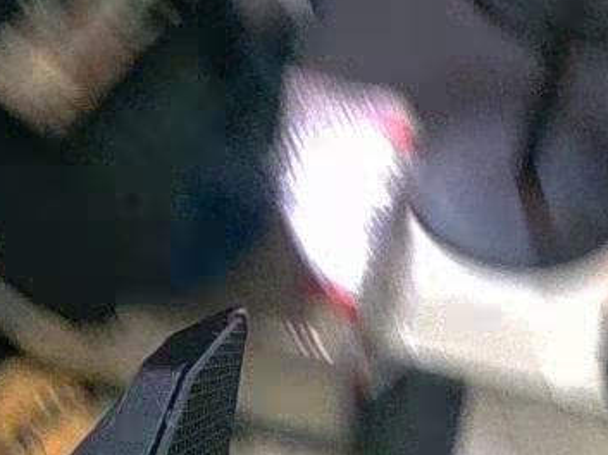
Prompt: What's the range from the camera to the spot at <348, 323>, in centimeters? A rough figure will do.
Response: 61

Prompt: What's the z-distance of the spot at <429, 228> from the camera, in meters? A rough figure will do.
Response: 0.85

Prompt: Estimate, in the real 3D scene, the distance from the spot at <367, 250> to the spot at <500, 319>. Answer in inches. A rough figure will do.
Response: 10

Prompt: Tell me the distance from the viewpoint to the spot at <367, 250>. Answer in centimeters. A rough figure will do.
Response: 63

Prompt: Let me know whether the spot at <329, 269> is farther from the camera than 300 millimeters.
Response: yes

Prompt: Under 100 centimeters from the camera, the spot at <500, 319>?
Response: yes

